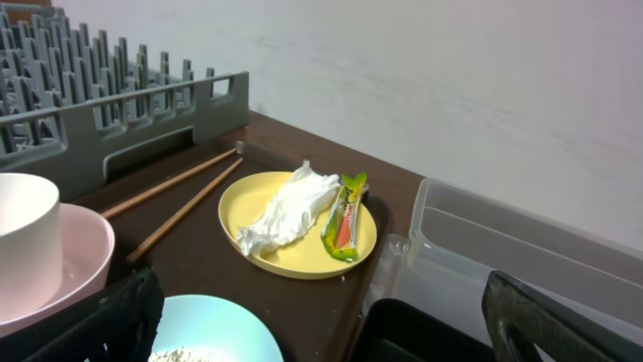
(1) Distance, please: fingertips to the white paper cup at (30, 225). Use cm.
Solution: about 19.9 centimeters
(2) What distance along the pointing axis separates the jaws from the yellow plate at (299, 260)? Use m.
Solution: about 0.203 meters
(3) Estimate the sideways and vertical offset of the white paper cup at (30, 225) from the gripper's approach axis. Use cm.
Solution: left 17.3 centimeters, then down 3.5 centimeters
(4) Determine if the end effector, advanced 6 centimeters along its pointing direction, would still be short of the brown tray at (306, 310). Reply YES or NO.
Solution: YES
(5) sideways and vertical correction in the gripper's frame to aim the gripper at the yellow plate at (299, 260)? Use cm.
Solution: left 2.1 centimeters, then down 14.8 centimeters
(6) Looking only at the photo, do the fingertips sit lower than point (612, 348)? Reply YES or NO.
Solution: NO
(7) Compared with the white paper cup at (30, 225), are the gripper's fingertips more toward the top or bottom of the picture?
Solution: bottom
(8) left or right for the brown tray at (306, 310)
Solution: left
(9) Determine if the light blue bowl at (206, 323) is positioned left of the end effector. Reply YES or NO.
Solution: YES
